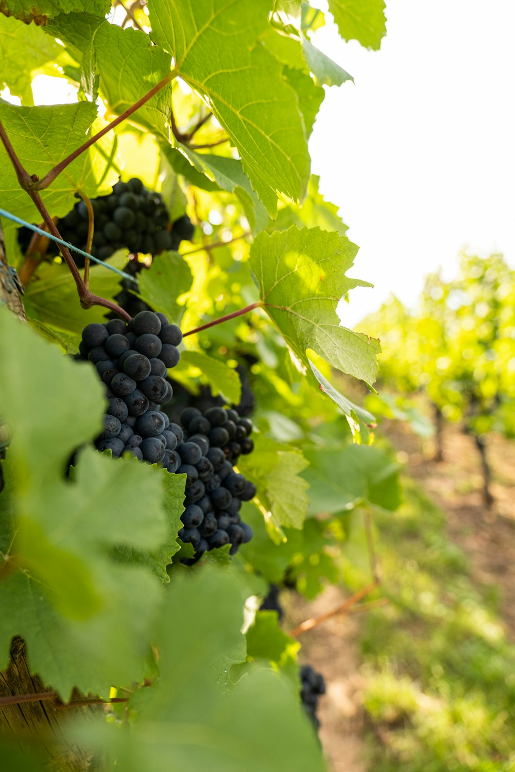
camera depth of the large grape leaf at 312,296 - 34 cm.
